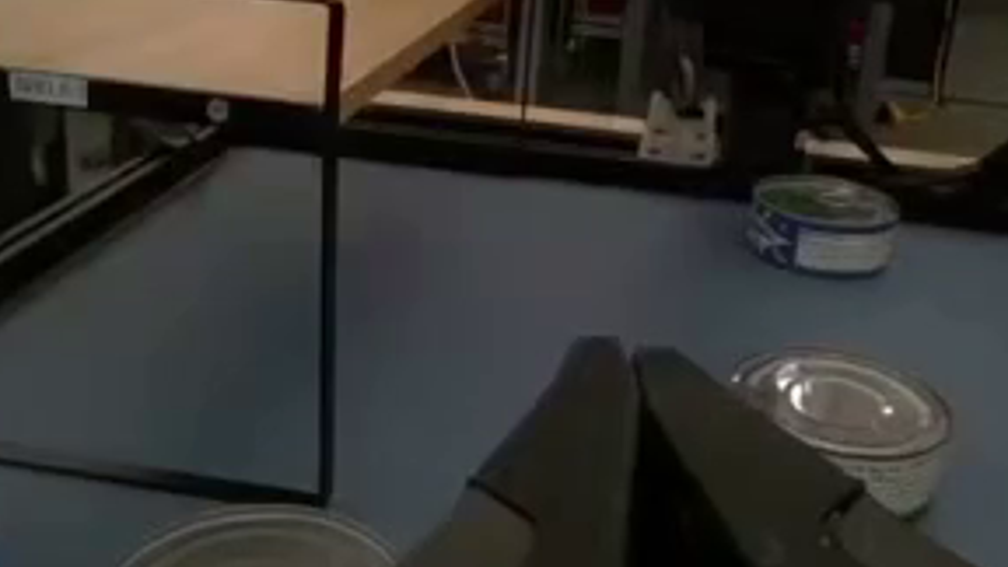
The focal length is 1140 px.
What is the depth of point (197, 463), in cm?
41.7
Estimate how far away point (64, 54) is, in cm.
38.2
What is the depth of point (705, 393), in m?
0.094
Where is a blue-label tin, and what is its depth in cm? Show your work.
Location: (820, 222)
Opposite edges: (750, 211), (890, 239)
Apparent size = sqrt((890 - 750)^2 + (239 - 211)^2) = 143 px
Real size: about 8.0 cm
Distance from the camera = focal length * real size / apparent size = 1140 * 8.0 / 143 = 63.8 cm
